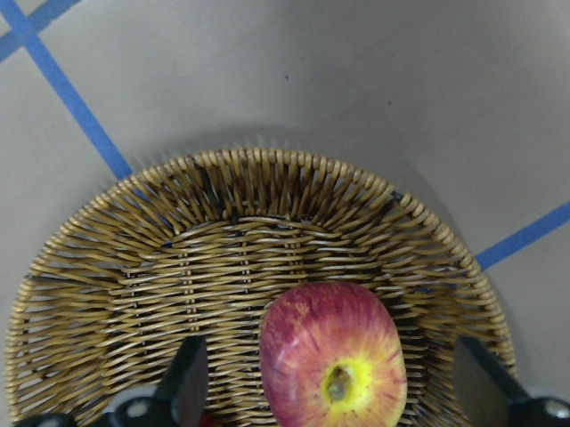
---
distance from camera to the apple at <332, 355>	0.18 metres.
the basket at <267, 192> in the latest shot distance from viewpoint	0.21 metres.
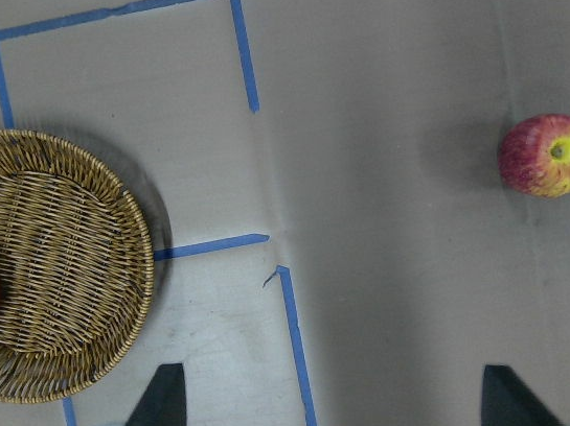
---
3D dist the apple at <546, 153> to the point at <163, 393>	0.38 metres.
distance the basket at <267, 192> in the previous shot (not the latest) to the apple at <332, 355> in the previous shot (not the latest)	0.08 metres.
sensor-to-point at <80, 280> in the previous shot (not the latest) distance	0.22 metres.
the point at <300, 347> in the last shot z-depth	0.48 metres.
